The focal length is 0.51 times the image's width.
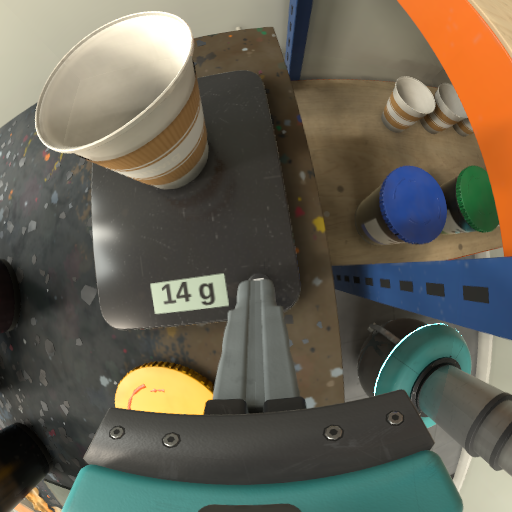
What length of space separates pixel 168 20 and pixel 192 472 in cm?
17.5

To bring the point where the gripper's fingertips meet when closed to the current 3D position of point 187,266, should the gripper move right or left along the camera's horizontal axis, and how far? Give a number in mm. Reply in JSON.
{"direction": "left", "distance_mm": 52}

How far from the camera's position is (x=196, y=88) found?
0.11m

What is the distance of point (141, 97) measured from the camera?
0.502ft

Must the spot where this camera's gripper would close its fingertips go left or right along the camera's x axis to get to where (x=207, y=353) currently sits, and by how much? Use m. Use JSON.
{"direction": "left", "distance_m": 0.041}

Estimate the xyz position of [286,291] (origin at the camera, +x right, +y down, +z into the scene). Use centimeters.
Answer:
(2.2, 2.6, 18.9)

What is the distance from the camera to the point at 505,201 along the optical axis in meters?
0.07

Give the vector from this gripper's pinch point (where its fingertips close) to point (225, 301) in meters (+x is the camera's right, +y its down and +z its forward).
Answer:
(-0.023, 0.011, 0.023)

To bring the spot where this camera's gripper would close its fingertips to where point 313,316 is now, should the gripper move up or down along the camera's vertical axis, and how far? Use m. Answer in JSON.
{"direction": "down", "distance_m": 0.026}

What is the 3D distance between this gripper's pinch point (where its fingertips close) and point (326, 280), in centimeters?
6.9

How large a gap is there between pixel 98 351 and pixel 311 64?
0.61 meters

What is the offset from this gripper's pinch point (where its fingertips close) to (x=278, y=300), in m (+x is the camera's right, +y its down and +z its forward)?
(0.016, 0.010, 0.022)

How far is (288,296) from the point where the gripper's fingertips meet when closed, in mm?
33

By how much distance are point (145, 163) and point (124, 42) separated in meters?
0.08

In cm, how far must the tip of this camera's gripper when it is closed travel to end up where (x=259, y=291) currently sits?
2.0

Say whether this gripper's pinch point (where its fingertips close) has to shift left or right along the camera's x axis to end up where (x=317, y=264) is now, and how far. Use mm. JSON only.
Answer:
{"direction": "right", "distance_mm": 49}

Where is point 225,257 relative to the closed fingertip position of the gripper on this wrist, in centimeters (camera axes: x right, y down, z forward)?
(-2.3, -2.2, 2.5)

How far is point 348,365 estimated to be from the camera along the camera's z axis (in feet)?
3.14

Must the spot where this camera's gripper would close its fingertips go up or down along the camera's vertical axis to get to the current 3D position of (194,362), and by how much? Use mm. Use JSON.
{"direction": "down", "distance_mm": 68}

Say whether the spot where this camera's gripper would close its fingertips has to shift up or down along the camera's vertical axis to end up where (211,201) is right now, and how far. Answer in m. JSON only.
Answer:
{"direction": "up", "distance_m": 0.065}
